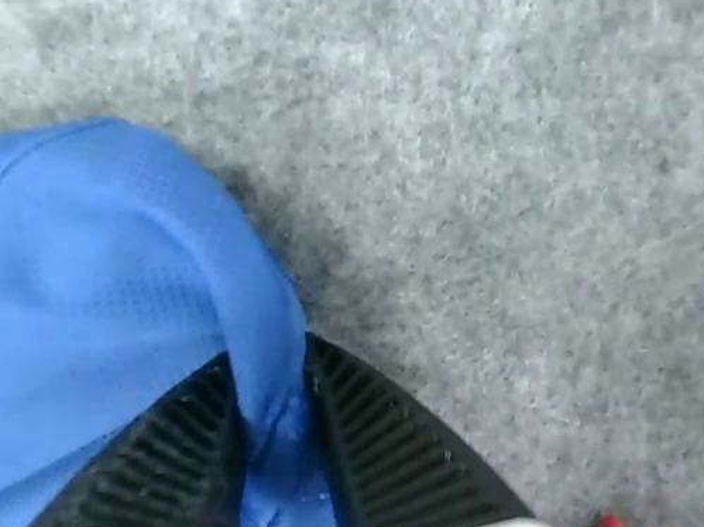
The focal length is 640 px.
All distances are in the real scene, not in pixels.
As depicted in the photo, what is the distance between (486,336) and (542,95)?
1.83 inches

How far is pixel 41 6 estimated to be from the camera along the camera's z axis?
0.110 metres

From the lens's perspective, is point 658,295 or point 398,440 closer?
point 398,440

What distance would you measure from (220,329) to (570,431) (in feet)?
0.244

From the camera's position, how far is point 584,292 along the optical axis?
4.97 inches

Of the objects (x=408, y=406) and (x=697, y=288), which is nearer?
(x=408, y=406)

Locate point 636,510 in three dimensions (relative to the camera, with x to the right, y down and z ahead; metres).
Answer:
(0.061, 0.053, 0.139)

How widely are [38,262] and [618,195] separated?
10.7 cm

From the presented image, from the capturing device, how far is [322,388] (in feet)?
0.369

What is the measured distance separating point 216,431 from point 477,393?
0.055 meters

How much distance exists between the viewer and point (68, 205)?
10.9 centimetres

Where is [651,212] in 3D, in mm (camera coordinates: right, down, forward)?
(56, -10, 123)

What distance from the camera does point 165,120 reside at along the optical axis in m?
0.115

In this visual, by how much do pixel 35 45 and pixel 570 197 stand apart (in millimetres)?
100

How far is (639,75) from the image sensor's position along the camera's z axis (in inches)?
4.61

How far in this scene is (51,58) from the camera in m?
0.112

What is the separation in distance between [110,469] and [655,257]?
0.103 m

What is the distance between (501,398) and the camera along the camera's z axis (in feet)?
0.430

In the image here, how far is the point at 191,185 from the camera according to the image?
0.110 m

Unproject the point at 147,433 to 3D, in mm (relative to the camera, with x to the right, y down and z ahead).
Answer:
(-32, 26, 99)
